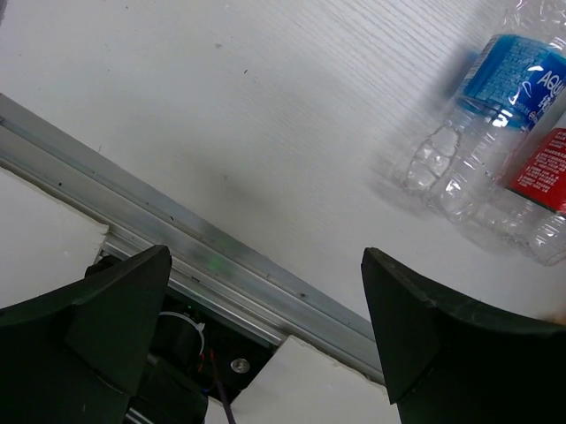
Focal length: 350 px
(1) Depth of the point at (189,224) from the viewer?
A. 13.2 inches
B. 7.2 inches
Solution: A
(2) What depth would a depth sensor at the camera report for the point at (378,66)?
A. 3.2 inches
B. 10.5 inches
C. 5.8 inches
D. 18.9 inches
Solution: B
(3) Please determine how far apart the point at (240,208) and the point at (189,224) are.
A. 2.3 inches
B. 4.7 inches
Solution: A
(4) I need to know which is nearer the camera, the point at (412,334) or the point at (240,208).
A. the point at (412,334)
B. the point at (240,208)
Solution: A
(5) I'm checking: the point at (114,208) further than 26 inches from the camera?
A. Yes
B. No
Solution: B
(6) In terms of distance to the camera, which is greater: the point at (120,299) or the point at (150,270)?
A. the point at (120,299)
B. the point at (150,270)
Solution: B
